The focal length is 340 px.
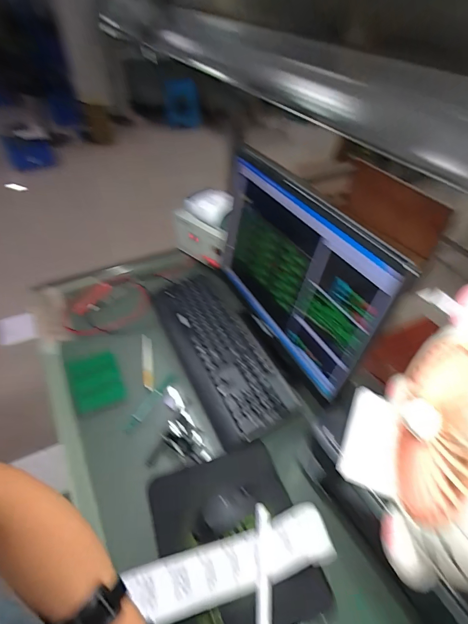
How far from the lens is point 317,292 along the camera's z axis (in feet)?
1.80

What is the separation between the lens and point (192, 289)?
33.08 inches

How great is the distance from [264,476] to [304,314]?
280 mm

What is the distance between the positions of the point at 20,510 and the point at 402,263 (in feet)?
1.52

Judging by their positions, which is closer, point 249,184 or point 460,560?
point 460,560

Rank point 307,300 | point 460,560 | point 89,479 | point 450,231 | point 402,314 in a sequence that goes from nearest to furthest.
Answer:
1. point 460,560
2. point 307,300
3. point 89,479
4. point 402,314
5. point 450,231

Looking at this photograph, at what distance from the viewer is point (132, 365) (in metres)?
0.71

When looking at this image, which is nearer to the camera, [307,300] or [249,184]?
[307,300]

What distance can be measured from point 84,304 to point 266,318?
1.482 feet

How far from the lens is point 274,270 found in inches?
25.34

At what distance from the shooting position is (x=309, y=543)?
0.48m

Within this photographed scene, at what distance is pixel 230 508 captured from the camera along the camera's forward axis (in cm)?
50.4

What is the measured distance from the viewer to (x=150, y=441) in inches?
25.63

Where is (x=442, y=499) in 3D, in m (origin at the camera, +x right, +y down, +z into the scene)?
(0.191, 0.171, 0.313)

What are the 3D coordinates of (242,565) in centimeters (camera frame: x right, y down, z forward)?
(1.2, 35.4, 47.8)

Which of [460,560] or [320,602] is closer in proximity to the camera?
[460,560]

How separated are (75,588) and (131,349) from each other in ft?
1.56

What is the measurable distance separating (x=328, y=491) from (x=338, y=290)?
0.31 m

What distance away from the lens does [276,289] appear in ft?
2.14

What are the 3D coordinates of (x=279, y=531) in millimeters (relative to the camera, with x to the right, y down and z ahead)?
(67, 322, 501)

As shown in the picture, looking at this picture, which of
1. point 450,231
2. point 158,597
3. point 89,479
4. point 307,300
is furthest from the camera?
point 450,231

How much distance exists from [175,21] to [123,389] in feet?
1.90

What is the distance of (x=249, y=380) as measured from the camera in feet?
2.15
